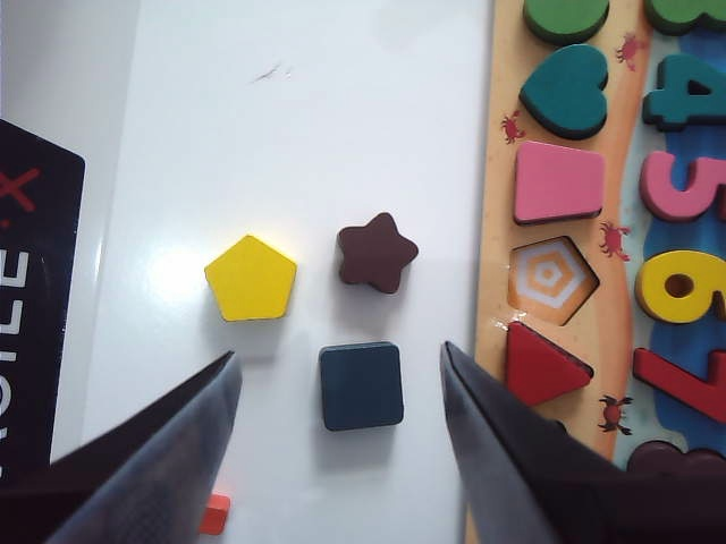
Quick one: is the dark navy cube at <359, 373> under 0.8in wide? No.
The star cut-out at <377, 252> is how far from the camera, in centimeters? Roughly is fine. Estimated at 21cm.
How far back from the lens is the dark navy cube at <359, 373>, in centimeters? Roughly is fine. Roughly 21cm from the viewpoint.
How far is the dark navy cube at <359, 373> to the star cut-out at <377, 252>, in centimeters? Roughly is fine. Looks like 5cm.
